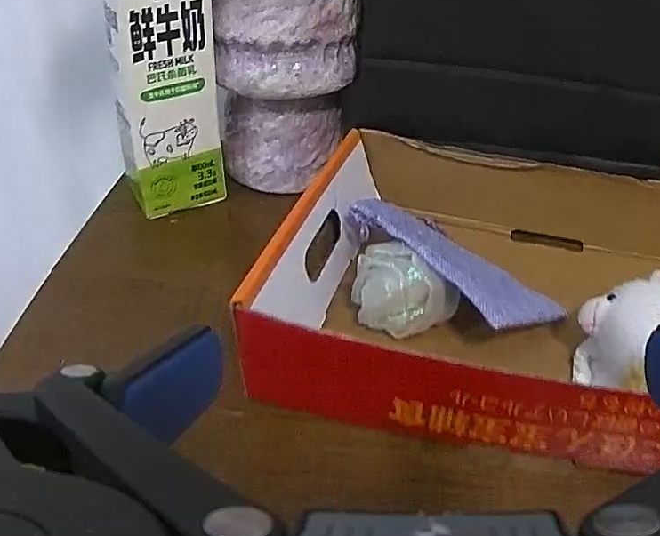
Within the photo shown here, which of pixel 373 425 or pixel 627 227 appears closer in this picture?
pixel 373 425

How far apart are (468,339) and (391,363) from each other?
11.5 centimetres

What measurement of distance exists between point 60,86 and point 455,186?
44.0 centimetres

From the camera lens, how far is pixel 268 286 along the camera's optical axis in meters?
0.368

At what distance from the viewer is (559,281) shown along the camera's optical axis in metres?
0.469

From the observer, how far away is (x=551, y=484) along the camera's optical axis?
0.329 m

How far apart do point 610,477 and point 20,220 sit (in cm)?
72.7

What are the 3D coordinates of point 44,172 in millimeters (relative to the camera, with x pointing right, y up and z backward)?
(-340, 100, -731)

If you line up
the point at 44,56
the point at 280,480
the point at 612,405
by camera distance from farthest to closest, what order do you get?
the point at 44,56
the point at 280,480
the point at 612,405

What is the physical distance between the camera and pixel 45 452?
9.4 cm

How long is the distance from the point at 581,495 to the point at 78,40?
607 millimetres

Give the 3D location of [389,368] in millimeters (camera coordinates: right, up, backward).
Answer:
(28, -50, -325)

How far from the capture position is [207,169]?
52.7 centimetres

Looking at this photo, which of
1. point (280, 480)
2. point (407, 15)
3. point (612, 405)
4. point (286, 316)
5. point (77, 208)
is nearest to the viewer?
point (612, 405)

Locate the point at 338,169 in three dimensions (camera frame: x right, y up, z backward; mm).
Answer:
(6, 69, -464)

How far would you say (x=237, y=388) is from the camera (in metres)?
0.387

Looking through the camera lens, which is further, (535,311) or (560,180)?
(560,180)

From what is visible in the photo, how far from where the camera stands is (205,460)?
1.136 ft

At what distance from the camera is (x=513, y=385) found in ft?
1.004

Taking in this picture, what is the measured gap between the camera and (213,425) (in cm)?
36.6

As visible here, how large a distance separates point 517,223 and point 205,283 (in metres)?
0.243

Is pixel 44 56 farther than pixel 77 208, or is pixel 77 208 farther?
pixel 77 208

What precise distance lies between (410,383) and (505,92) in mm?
261
